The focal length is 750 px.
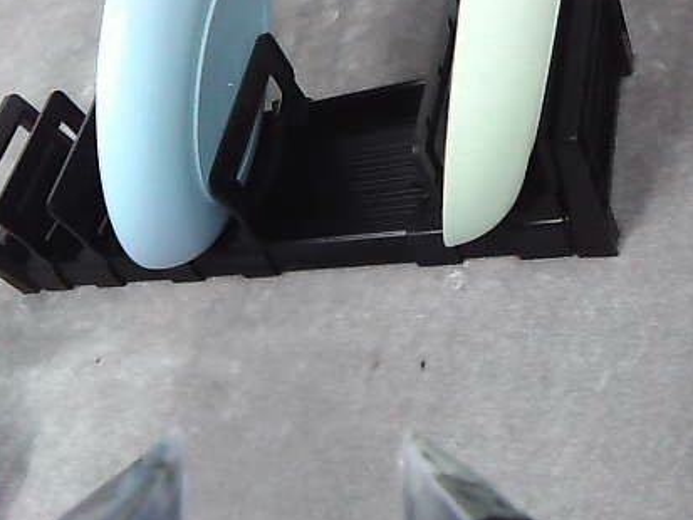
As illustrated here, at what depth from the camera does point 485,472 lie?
1.015 feet

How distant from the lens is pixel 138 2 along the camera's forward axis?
28.9 centimetres

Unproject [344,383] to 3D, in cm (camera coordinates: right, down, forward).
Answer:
(-0.1, 6.0, 36.3)

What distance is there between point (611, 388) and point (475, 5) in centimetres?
16.4

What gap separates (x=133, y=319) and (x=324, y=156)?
0.503 ft

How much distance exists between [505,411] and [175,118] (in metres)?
0.18

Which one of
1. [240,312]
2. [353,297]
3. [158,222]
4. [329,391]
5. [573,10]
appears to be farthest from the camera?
[240,312]

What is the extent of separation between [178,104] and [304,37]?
0.24 m

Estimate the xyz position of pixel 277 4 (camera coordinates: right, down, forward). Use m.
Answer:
(-0.052, -0.190, 0.577)

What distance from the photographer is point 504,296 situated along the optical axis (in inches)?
13.89

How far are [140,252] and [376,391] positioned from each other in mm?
129

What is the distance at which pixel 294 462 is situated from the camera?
1.148 ft

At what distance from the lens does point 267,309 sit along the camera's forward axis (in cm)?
41.2

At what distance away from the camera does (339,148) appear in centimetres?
45.2

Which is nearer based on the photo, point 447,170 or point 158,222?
point 447,170

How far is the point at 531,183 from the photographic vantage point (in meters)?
0.33

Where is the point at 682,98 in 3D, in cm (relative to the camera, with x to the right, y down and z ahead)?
(15.4, -7.4, 36.8)

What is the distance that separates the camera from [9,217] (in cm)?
46.3

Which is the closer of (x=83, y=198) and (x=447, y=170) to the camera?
(x=447, y=170)

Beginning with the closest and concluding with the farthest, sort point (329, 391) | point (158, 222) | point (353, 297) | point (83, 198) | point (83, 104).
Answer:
point (158, 222), point (329, 391), point (353, 297), point (83, 198), point (83, 104)

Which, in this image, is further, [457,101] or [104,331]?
[104,331]

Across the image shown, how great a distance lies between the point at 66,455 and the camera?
41.9cm

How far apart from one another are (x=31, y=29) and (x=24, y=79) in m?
0.08
